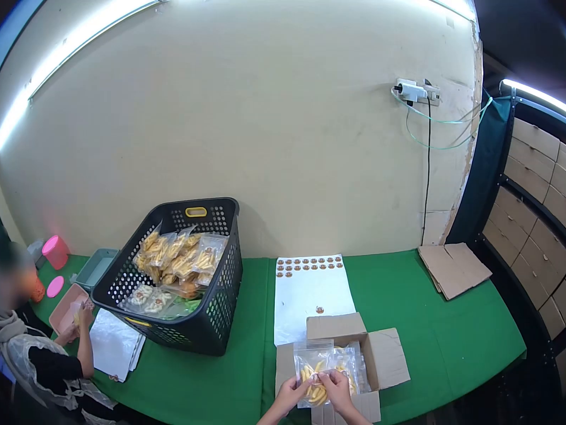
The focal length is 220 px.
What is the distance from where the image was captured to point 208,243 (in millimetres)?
760

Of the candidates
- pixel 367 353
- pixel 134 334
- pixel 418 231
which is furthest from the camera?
pixel 418 231

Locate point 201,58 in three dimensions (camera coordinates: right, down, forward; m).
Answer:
(-0.298, -0.563, 0.605)

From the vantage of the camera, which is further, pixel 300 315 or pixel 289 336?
pixel 300 315

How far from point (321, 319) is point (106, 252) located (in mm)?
1378

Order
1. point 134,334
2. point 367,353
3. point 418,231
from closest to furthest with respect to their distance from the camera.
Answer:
1. point 367,353
2. point 134,334
3. point 418,231

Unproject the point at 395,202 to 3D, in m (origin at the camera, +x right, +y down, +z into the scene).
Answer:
(0.493, -0.045, 0.861)

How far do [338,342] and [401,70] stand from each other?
3.157ft

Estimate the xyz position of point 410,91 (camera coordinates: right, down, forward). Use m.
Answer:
(0.435, -0.417, 0.560)

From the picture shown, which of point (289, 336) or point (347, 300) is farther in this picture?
point (347, 300)

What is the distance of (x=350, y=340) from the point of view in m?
0.611

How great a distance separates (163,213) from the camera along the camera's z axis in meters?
0.852

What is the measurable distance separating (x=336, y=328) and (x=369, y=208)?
0.523 metres

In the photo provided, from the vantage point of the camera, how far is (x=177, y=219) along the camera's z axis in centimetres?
91.0

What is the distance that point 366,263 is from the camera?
977 mm

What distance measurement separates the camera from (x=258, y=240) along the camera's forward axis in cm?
98.3

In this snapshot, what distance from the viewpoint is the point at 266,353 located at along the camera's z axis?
24.61 inches

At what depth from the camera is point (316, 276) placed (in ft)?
3.068

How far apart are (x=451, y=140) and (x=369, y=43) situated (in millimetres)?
539

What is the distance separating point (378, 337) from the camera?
1.808ft

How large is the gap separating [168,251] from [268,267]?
46.3 cm

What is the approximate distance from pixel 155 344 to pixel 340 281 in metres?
0.821

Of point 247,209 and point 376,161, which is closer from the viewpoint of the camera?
point 376,161
